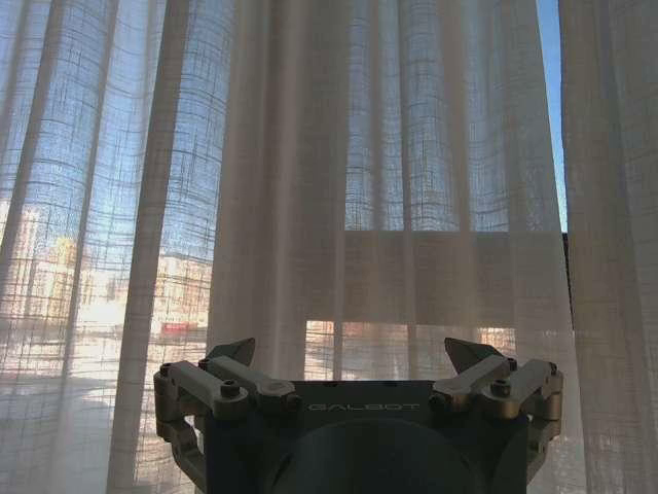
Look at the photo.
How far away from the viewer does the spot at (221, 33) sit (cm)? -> 207.5
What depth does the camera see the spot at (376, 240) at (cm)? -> 186.2
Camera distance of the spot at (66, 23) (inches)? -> 81.5
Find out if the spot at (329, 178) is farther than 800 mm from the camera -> Yes.
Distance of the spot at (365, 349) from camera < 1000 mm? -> No.
